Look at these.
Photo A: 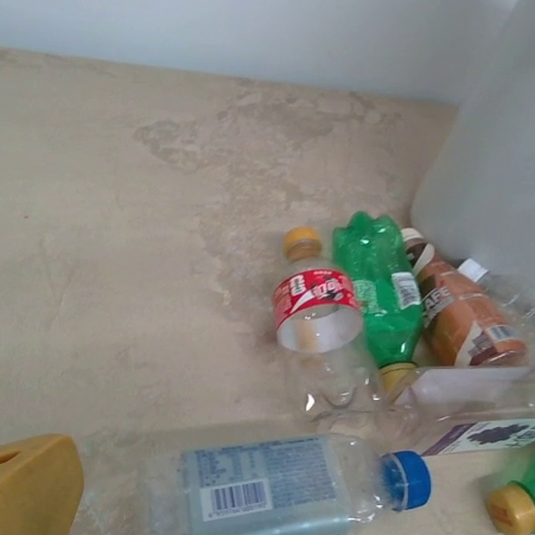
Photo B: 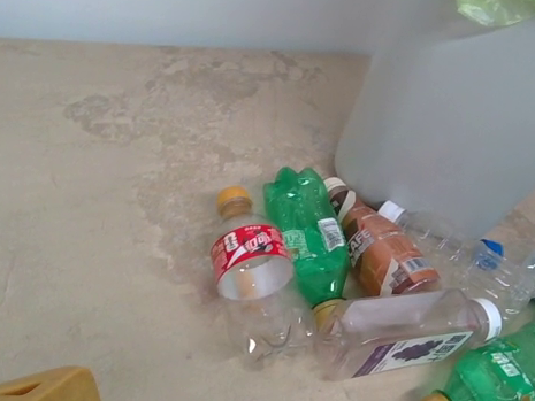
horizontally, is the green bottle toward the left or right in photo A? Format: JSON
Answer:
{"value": "right"}
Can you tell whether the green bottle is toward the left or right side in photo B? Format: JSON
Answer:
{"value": "right"}
